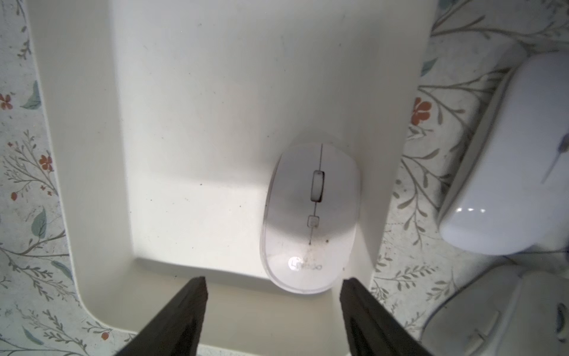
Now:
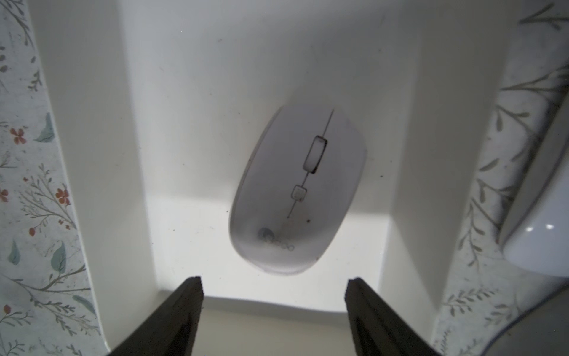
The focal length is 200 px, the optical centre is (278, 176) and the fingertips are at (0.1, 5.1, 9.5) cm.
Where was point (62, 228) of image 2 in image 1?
[44, 194]
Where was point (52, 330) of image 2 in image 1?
[29, 294]
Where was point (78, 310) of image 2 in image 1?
[56, 276]
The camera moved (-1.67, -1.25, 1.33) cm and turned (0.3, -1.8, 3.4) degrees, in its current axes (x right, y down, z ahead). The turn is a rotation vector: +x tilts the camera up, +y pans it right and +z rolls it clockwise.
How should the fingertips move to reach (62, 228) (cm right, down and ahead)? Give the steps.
Same point in image 1: (44, 194)
Lens distortion: small, but non-square pixels can throw off triangulation
Estimated depth ≈ 16.0 cm
Right of the camera ≈ -17.4 cm
Down from the camera ≈ 4.0 cm
From the fingertips = (right, down, depth) - fingertips = (-17.4, 4.0, 16.0) - (0.1, 5.1, 9.5) = (-17.5, -1.1, 6.5) cm
Between the fingers? no
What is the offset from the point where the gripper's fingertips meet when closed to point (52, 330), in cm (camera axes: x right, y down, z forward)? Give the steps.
Same point in image 1: (29, 294)
Lens distortion: small, but non-square pixels can throw off triangulation
Estimated depth ≈ 19.1 cm
Right of the camera ≈ -21.8 cm
Down from the camera ≈ 13.8 cm
From the fingertips = (right, down, depth) - fingertips = (-21.8, 13.8, 19.1) - (0.1, 5.1, 9.5) = (-21.9, 8.7, 9.6) cm
Between the fingers? no
